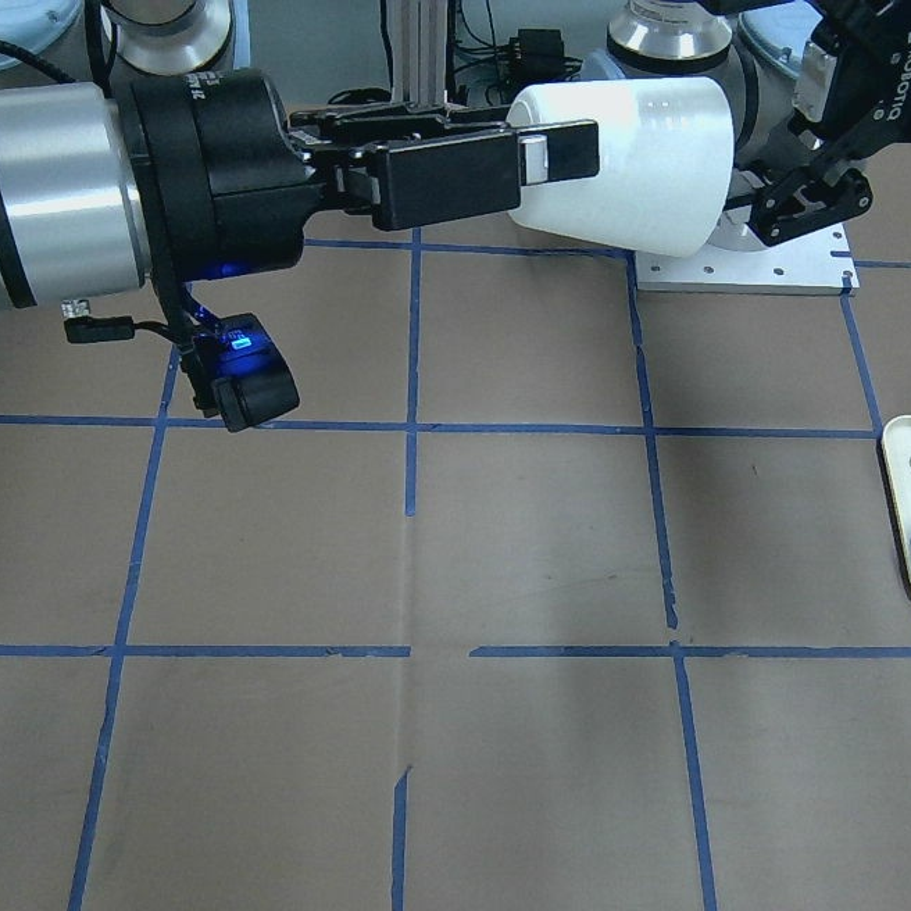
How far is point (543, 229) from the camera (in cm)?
42.2
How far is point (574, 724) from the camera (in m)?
0.83
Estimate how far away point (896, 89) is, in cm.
43.4
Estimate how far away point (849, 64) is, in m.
0.41
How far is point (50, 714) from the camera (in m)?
0.81
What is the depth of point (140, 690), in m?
0.82
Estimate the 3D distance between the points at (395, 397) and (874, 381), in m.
0.51
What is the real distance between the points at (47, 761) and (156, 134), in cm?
62.0
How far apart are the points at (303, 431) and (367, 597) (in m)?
0.19
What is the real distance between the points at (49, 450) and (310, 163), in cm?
68.9
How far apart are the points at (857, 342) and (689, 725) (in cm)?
48.2
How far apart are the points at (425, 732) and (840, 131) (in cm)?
56.5
